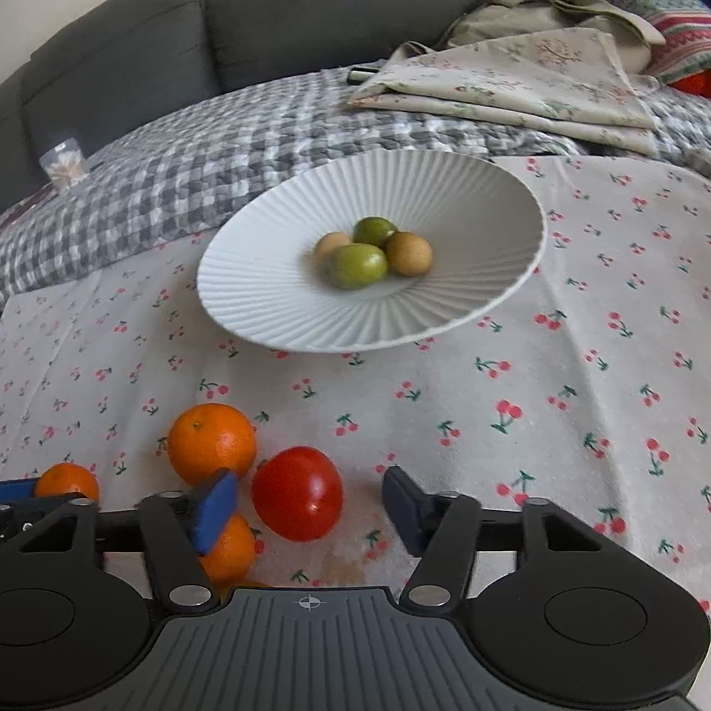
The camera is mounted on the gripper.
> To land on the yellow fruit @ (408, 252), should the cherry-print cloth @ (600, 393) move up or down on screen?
Up.
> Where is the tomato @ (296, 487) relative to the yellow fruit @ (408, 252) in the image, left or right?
Left.
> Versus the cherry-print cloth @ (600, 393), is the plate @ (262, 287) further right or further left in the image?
Left.
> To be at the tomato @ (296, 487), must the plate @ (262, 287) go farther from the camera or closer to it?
Closer.
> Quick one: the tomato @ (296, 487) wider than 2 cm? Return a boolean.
True
